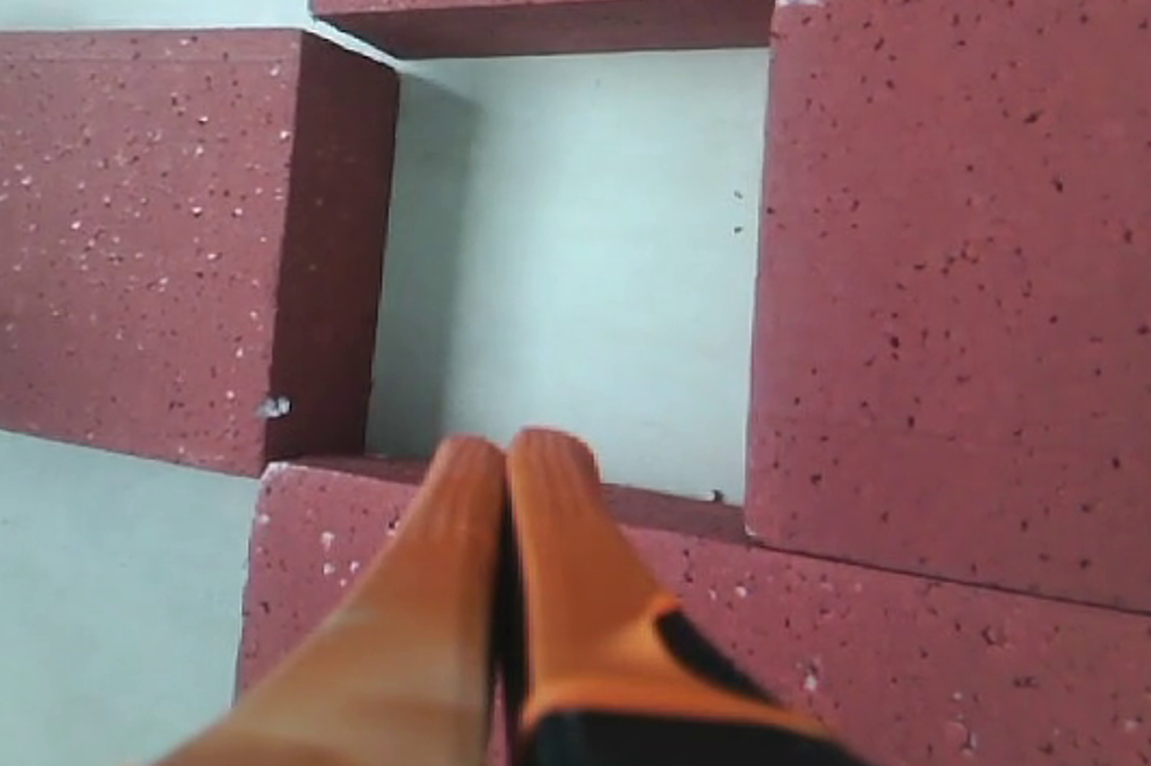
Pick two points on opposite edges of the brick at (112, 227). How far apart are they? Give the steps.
Physical size ≈ 12.0 cm
Edge pixels: (112, 33), (112, 447)
Size in the image = 447 − 33 = 414 px
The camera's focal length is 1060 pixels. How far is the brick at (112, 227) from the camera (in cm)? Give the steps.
Distance = focal length × physical size / size in the image = 1060 × 12.0 / 414 = 30.7 cm
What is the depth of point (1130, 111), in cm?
20.3
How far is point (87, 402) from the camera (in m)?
0.303
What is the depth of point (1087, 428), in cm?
20.0
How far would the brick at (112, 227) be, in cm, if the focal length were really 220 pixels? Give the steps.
Distance = focal length × physical size / size in the image = 220 × 12.0 / 414 = 6.4 cm
